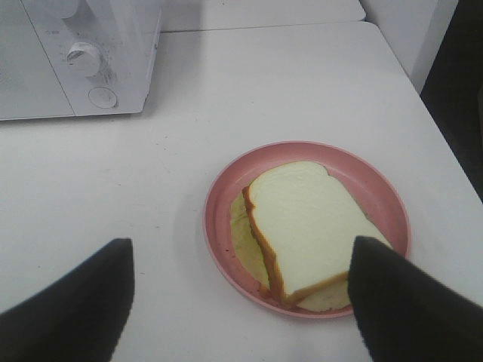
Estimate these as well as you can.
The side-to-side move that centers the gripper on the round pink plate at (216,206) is 2.2 cm to the left.
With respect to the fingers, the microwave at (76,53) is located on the left.
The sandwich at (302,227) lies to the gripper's right.
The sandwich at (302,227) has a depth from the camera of 35.1 cm.
